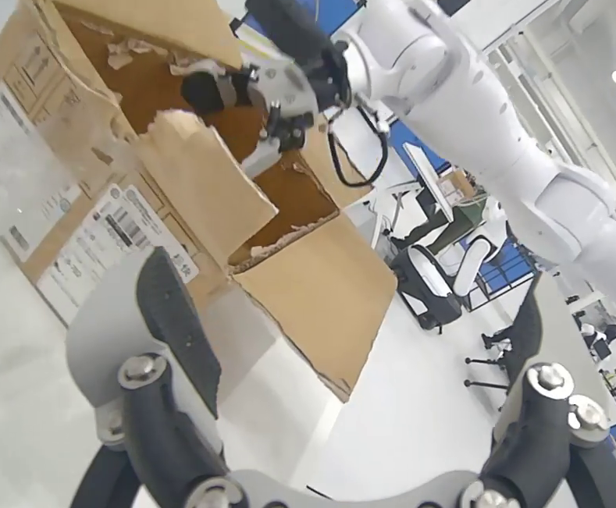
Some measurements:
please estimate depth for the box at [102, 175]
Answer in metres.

About 0.273m.

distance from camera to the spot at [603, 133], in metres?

About 6.660m.

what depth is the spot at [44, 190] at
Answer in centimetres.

About 29.6cm.

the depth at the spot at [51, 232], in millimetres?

About 306mm.

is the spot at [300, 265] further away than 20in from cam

Nope.

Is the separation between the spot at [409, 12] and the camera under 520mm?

Yep.

